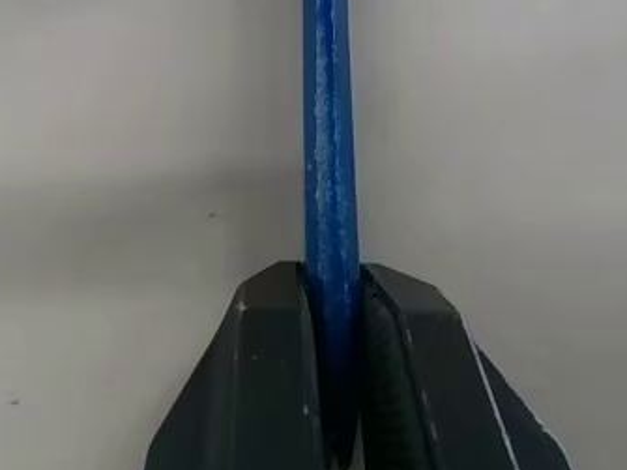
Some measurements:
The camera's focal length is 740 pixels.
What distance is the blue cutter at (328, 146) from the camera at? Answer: 3.8 in
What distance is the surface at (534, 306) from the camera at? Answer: 3.9 in
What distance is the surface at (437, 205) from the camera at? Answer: 4.0 in
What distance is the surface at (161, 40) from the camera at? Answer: 4.3 in
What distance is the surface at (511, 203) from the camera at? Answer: 4.1 in
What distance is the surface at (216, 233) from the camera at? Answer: 4.0 in
